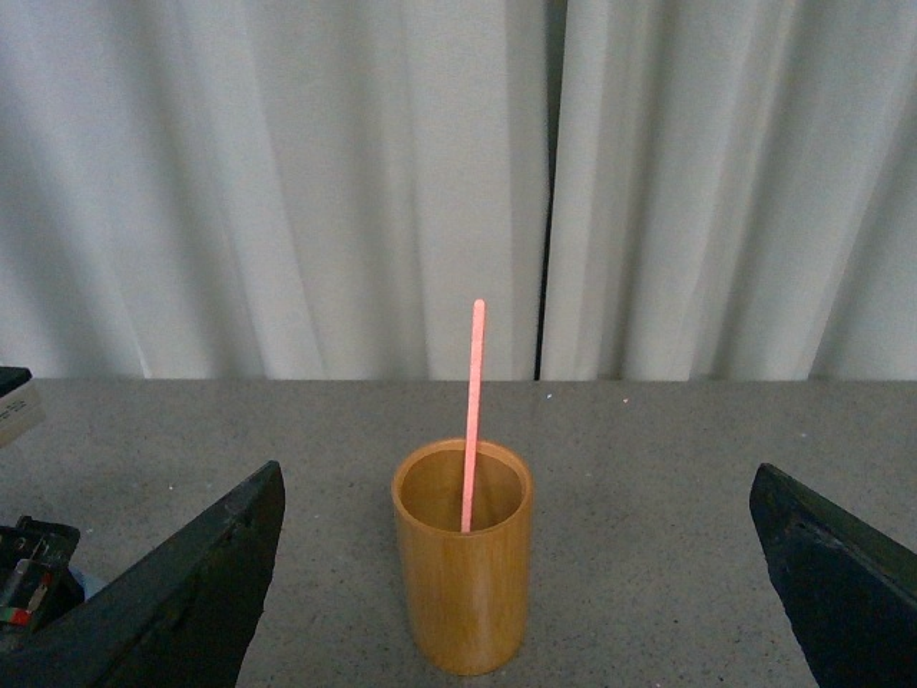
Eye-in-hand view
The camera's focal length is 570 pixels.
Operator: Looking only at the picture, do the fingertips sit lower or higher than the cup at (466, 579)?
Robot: Higher.
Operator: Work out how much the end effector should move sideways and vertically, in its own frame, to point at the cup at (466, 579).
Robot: 0.2 inches to the left, then 7.5 inches down.
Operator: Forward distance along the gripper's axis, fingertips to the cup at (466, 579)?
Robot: 5.1 inches.
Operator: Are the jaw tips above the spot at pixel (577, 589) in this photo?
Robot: Yes.
